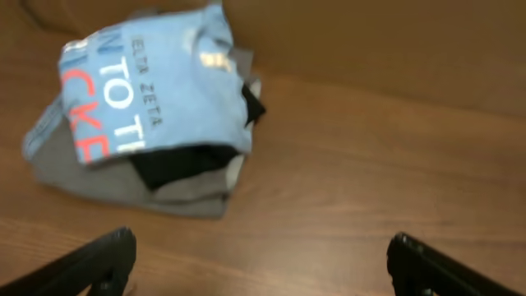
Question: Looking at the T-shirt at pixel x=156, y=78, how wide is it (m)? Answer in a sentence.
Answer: The span of the T-shirt at pixel x=156, y=78 from edge to edge is 0.228m.

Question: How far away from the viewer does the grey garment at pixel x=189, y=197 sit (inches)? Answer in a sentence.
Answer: The grey garment at pixel x=189, y=197 is at a depth of 13.7in.

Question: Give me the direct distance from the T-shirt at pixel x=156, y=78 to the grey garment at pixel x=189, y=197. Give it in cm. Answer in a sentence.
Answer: The actual distance between the T-shirt at pixel x=156, y=78 and the grey garment at pixel x=189, y=197 is close to 15.9cm.

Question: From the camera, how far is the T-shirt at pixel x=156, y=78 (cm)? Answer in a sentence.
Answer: The range from the camera to the T-shirt at pixel x=156, y=78 is 34.2cm.

